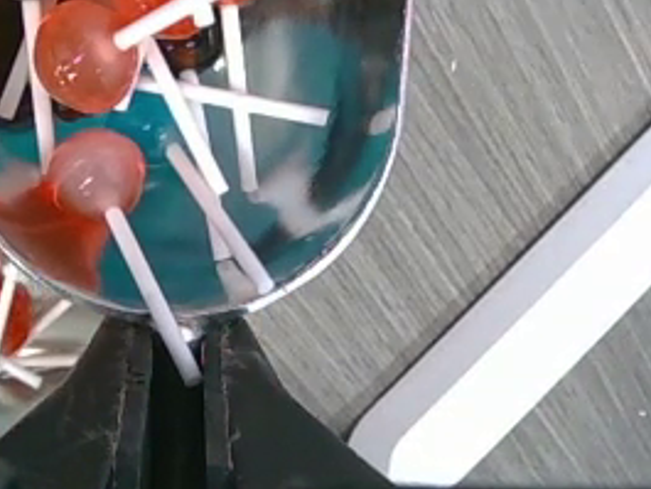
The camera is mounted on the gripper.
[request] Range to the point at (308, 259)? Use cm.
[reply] 13.3 cm
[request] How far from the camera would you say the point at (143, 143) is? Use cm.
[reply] 14.0 cm
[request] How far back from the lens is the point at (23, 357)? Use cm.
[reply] 19.9 cm
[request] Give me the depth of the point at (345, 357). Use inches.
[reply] 11.5 in
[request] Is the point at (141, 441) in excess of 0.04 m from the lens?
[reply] yes
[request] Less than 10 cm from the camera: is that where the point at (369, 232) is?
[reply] no
